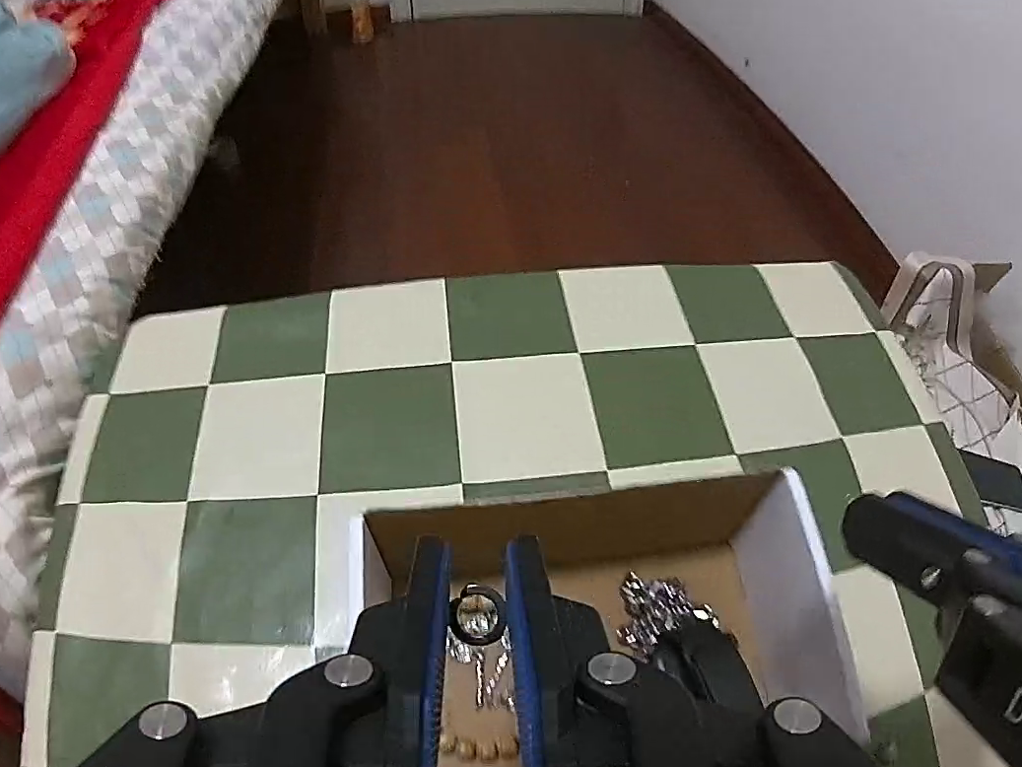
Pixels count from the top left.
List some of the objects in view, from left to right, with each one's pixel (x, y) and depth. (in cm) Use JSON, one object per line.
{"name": "wooden bead bracelet", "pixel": [466, 749], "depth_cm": 22.5}
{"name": "silver chain jewelry", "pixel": [654, 607], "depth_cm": 25.8}

